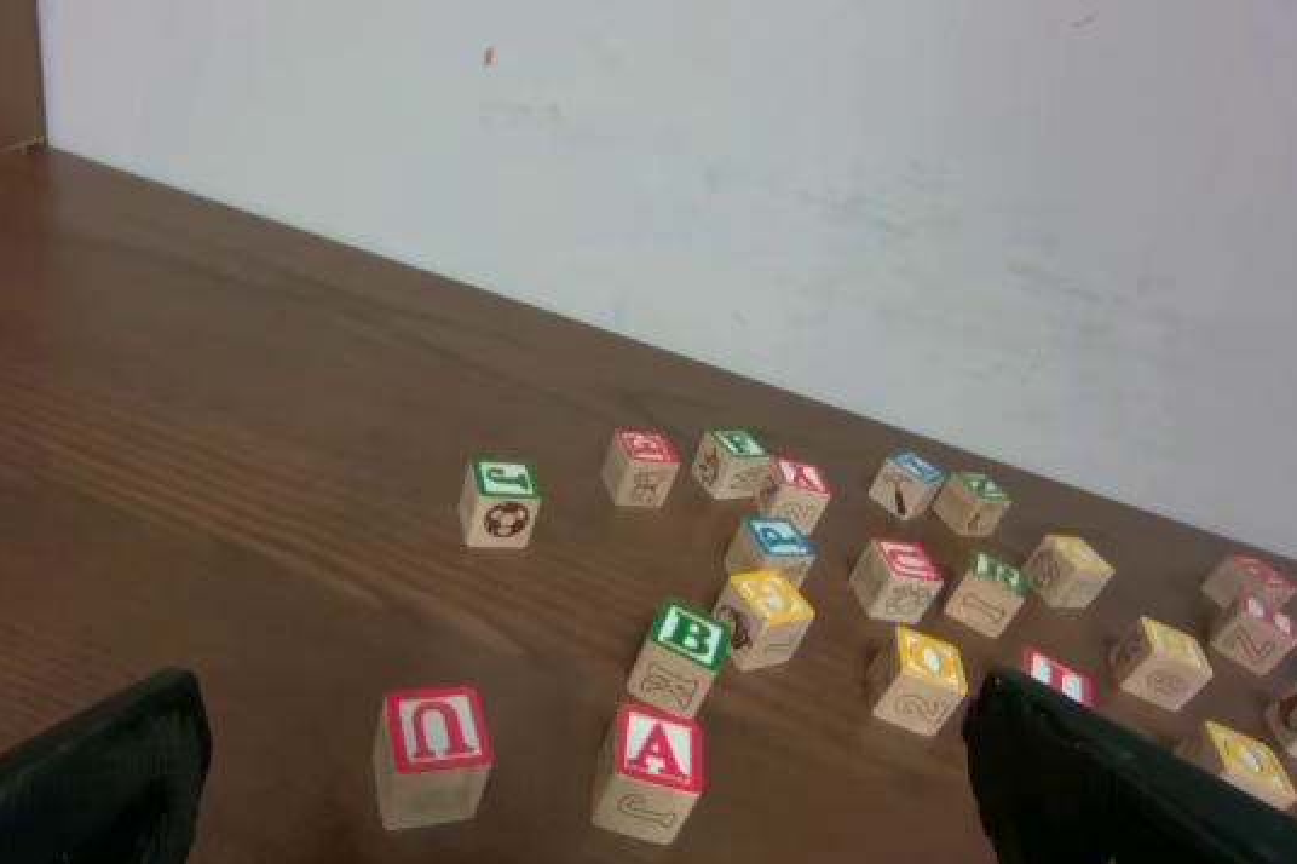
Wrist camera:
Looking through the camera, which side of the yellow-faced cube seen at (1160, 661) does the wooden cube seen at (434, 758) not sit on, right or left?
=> Right.
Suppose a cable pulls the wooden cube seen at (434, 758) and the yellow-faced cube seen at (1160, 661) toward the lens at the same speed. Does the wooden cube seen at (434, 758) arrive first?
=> Yes.
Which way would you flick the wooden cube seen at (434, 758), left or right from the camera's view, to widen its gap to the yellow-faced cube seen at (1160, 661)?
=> Left.
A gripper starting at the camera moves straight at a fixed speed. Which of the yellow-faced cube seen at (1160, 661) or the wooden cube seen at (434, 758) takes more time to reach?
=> The yellow-faced cube.
